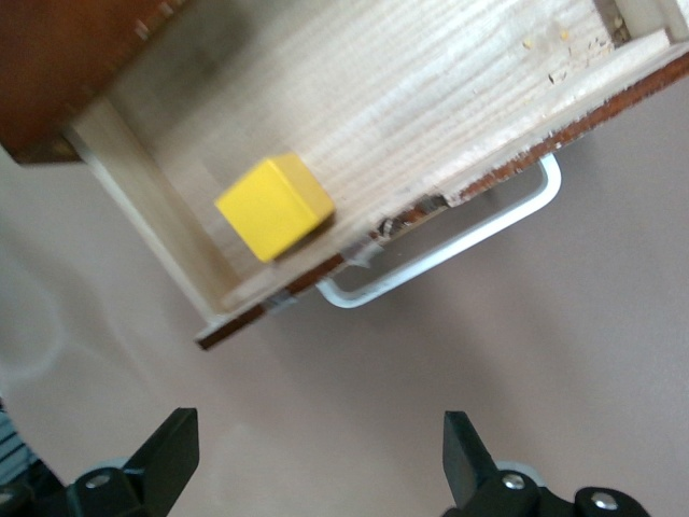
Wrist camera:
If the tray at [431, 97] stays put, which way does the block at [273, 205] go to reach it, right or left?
right

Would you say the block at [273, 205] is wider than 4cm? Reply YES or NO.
YES

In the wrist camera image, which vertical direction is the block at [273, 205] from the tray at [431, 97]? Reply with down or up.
down

